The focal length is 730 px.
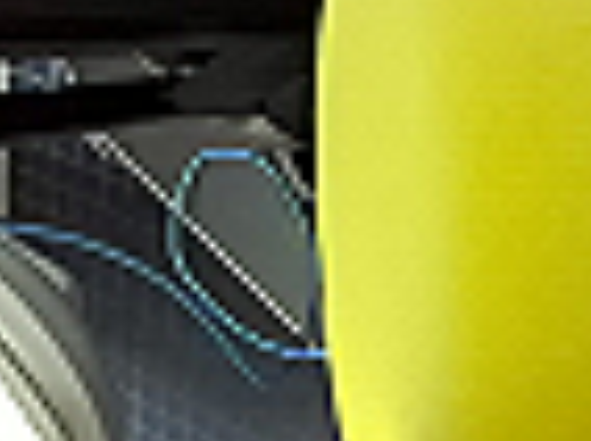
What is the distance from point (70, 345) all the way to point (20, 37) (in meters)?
0.522

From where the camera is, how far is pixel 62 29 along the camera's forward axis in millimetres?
237

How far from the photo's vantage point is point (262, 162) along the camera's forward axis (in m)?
0.580

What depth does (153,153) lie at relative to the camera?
65.5 centimetres

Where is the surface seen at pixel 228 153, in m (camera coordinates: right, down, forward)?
(-0.049, -0.052, 0.600)

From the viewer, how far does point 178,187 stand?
2.120ft

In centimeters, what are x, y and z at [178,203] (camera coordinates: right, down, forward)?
(-9.4, -1.3, 64.5)

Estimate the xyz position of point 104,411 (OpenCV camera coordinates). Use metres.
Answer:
(-0.170, 0.176, 0.699)

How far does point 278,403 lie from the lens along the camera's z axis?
1.052m

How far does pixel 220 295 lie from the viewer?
3.373 ft

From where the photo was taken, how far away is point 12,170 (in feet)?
3.995

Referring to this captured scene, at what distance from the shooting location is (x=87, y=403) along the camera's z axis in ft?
2.237

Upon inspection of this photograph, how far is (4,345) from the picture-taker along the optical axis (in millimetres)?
688
